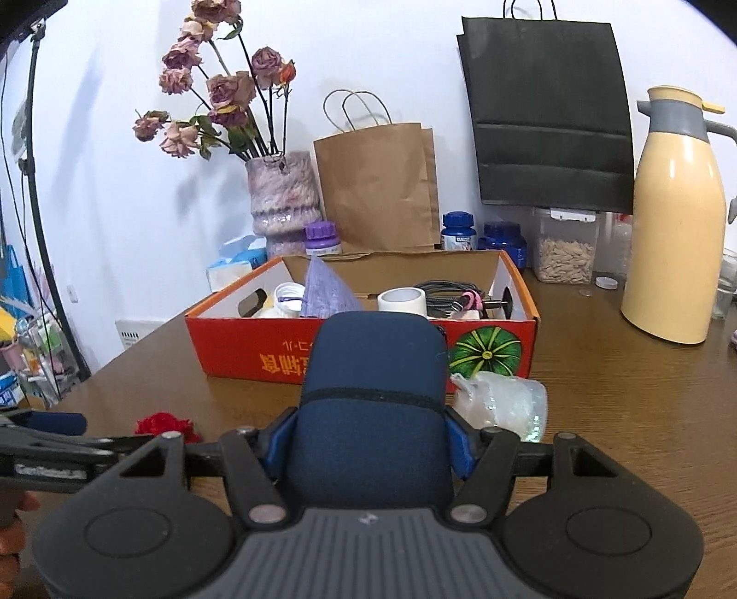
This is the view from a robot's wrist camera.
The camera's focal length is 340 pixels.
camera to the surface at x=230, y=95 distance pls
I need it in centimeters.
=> 39.7
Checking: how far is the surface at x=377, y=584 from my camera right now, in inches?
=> 1.5
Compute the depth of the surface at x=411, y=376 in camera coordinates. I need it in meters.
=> 0.130
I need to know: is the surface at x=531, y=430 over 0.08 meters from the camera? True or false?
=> true
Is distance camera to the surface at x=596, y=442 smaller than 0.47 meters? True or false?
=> true
